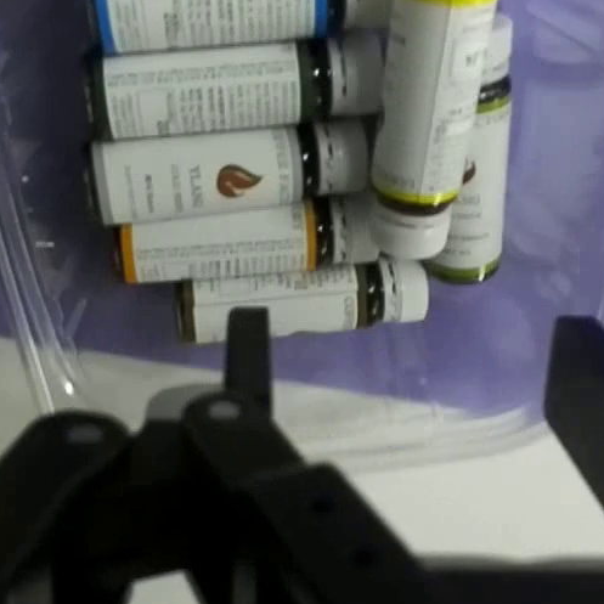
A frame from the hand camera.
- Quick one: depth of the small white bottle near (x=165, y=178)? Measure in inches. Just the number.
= 9.4
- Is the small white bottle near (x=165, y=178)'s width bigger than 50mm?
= No
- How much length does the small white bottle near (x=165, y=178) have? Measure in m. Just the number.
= 0.076
